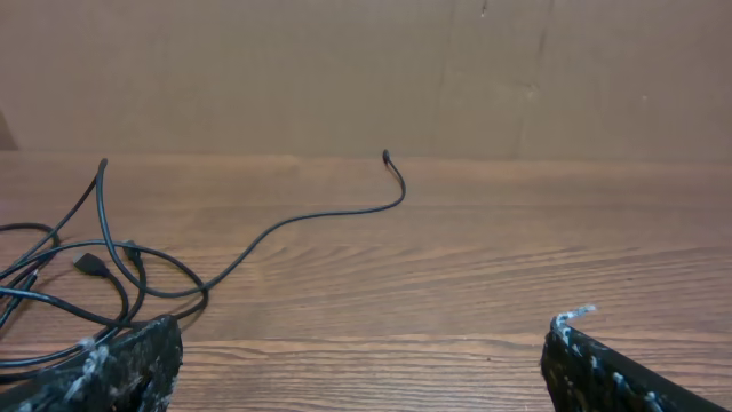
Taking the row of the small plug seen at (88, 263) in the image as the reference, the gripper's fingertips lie below it.
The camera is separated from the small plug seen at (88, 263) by 355 millimeters.
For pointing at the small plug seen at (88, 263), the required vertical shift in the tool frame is down.
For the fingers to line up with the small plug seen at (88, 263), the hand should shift 269 millimeters left.
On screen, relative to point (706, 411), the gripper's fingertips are higher.
